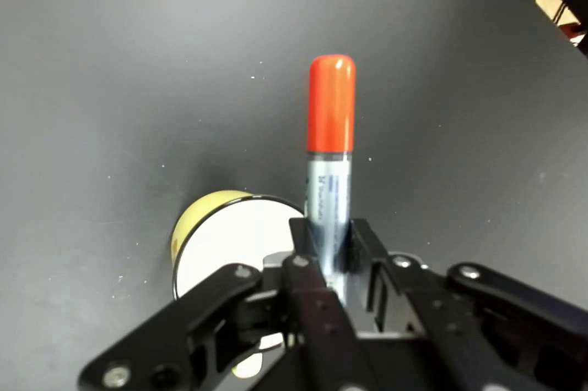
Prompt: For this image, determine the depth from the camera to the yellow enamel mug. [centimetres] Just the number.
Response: 23

